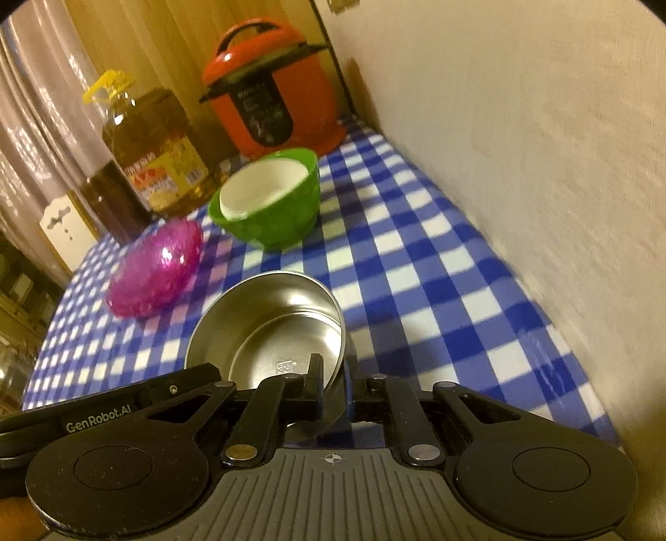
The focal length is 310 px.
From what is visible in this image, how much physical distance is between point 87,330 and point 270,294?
1.600 feet

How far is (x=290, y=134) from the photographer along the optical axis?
0.467 metres

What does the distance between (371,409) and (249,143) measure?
51.4cm

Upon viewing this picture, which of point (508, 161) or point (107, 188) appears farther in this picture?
point (107, 188)

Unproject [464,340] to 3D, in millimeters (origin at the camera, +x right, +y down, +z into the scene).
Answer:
(102, 40, 222)

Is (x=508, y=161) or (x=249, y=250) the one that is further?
(x=249, y=250)

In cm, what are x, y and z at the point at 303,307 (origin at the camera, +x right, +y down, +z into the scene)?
(-1.9, 1.3, 20.4)

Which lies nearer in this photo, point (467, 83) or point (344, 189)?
point (467, 83)

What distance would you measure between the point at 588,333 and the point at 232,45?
678 millimetres

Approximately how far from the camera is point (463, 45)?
0.162 metres

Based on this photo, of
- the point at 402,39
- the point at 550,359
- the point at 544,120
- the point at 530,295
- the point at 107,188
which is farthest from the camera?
the point at 107,188

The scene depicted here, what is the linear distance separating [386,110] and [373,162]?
0.094 m

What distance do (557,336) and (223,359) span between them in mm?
245

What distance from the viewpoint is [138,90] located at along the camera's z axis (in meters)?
0.414

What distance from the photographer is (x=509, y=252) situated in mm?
248

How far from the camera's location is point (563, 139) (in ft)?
0.401

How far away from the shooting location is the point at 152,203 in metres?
0.545

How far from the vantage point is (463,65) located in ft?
0.586

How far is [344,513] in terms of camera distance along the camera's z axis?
1.65 inches

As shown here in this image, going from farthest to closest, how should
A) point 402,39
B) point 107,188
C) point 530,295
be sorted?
point 107,188, point 402,39, point 530,295

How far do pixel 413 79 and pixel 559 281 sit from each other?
260 millimetres

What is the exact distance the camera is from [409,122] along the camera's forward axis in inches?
14.37

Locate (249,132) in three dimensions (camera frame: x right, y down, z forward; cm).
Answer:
(-13.9, -25.9, 46.1)
